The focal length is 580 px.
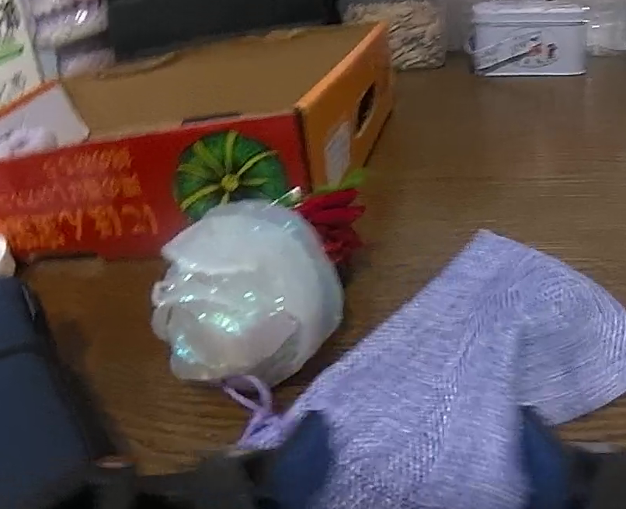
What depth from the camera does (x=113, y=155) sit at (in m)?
0.265

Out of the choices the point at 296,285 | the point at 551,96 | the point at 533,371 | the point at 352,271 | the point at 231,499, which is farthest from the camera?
the point at 551,96

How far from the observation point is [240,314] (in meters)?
0.163

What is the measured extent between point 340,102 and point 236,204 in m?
0.107

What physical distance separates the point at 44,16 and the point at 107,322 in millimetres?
504

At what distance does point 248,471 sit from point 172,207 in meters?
0.197

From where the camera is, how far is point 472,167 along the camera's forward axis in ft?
1.080

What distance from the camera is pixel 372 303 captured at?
232mm

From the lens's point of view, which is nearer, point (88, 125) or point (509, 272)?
point (509, 272)

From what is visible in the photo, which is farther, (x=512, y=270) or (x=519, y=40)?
(x=519, y=40)

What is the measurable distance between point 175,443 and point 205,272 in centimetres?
6.1

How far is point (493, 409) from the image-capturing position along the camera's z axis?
0.444 ft

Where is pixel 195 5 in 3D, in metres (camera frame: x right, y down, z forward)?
(-0.131, -0.258, 0.558)

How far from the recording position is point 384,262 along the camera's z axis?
25.6 centimetres

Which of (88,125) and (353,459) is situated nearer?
(353,459)

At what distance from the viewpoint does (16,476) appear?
0.148m

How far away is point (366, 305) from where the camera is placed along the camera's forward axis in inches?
9.12

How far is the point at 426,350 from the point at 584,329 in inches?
2.33

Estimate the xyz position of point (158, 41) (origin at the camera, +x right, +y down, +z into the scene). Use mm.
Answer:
(-177, -232, 591)

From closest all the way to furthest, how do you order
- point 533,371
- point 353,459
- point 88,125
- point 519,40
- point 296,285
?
point 353,459 < point 533,371 < point 296,285 < point 519,40 < point 88,125

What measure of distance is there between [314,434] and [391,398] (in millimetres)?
38

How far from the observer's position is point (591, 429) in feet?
0.499

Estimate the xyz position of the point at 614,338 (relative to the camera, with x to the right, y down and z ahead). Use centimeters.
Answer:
(10.0, 2.8, 17.3)
